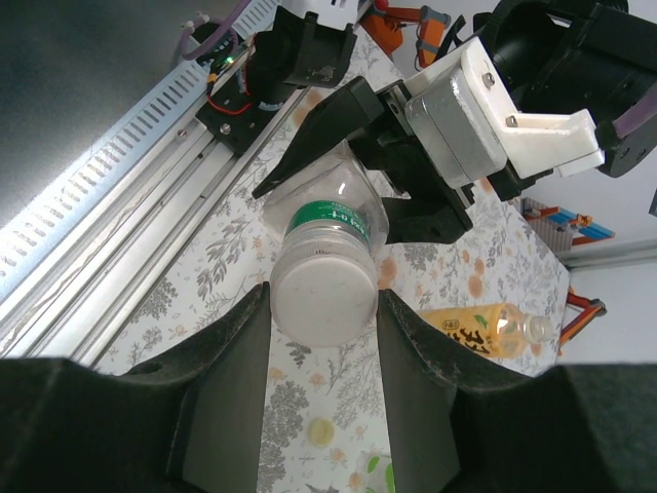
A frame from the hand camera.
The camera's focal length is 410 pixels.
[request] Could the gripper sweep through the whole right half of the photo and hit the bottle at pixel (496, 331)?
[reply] yes
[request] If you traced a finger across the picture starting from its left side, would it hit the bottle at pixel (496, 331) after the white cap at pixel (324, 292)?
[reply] yes
